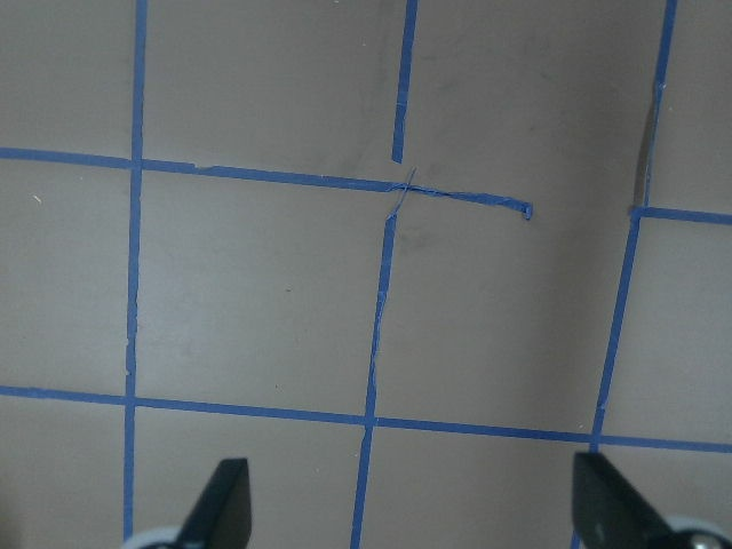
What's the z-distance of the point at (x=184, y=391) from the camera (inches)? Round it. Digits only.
21
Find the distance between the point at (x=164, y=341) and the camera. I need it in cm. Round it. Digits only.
53
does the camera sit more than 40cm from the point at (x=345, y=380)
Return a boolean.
true
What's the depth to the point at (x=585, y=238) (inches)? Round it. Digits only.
20
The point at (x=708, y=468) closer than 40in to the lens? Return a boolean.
true
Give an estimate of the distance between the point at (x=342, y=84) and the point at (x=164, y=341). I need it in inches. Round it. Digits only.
12
